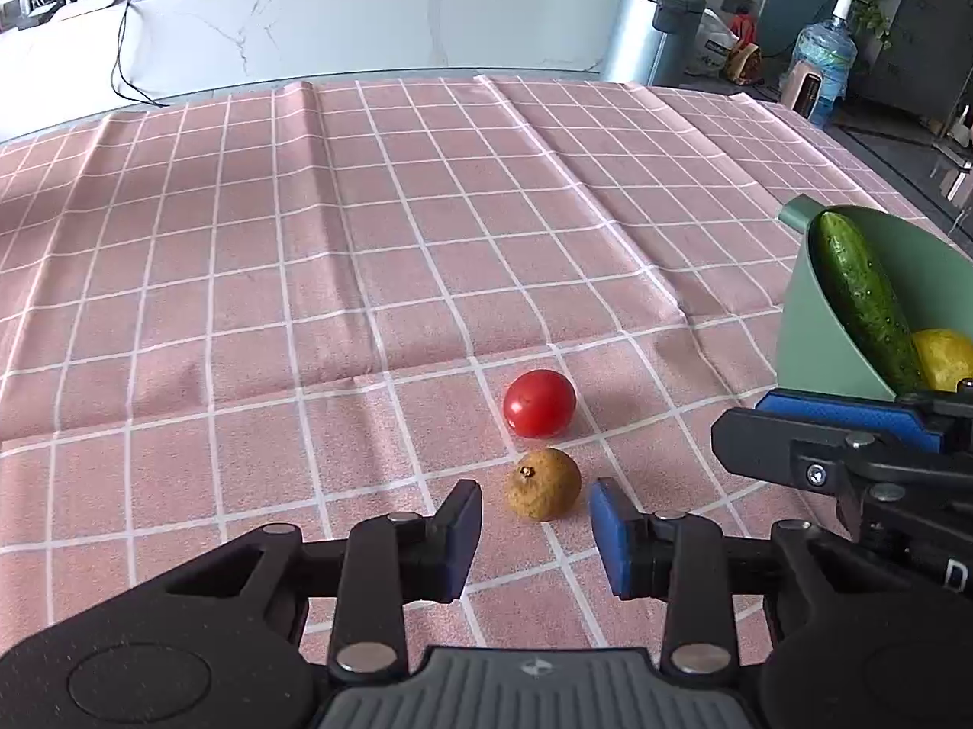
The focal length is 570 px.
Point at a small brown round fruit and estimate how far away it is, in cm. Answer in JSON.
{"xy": [542, 486], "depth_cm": 19.5}
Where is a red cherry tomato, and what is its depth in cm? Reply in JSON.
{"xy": [539, 403], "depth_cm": 22.2}
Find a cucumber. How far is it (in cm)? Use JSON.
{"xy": [857, 286], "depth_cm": 24.0}
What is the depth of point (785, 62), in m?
2.292
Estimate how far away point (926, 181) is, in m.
2.004
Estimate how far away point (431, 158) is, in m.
0.376
